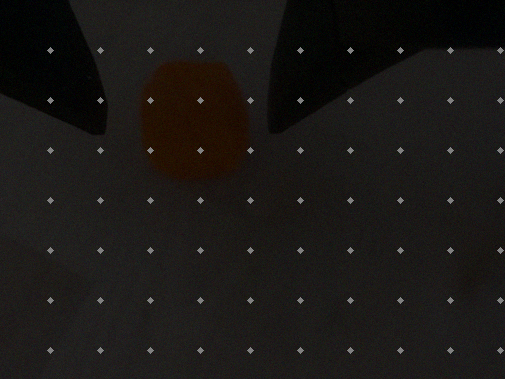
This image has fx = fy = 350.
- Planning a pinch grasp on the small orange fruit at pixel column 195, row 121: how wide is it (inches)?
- Approx. 1.4 in.
